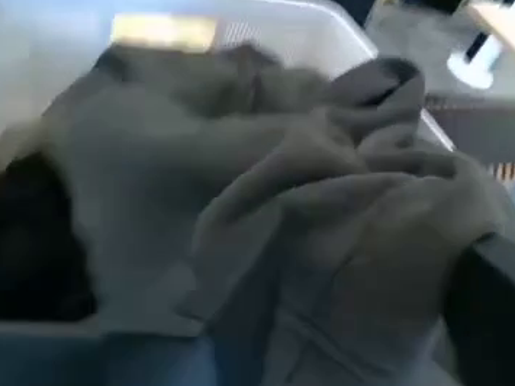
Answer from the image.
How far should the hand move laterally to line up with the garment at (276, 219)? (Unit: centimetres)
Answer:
left 1.7
